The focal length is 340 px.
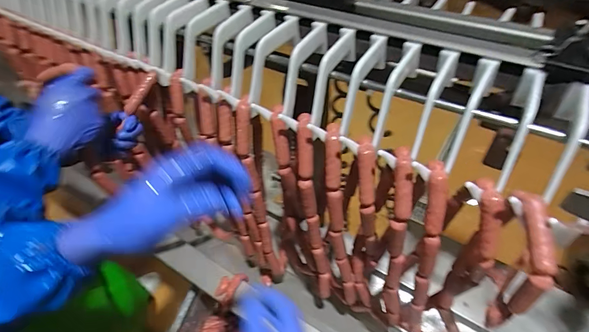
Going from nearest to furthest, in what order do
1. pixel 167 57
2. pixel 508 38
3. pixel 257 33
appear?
pixel 508 38, pixel 257 33, pixel 167 57

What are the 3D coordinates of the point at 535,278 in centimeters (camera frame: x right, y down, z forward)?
(25.5, 11.9, 35.4)

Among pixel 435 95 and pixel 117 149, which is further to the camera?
pixel 117 149

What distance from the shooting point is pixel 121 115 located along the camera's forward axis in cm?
61.4

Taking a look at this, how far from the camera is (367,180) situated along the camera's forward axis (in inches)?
17.61

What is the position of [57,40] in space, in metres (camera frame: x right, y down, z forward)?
(-0.516, -0.273, 0.732)

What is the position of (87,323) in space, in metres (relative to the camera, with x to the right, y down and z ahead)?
(-0.581, 0.443, 0.943)

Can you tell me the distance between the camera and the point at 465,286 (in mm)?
508

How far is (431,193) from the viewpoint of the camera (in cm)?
41.3

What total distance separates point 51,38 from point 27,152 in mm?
428

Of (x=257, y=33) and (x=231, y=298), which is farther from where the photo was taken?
(x=231, y=298)

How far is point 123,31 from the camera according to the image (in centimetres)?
70.8

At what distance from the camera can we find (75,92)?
0.501 metres

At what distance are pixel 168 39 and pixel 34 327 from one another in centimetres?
83.1

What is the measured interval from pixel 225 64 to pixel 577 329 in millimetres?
930

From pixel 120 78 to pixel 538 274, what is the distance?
75.8 centimetres

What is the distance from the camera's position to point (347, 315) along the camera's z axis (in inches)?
31.82

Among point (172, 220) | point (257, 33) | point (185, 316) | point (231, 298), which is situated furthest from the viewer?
point (185, 316)

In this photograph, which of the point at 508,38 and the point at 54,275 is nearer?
the point at 54,275

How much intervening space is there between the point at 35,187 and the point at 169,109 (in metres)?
0.308

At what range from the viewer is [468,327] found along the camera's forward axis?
31.32 inches

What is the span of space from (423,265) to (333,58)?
316 mm

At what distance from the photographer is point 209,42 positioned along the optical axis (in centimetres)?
59.2
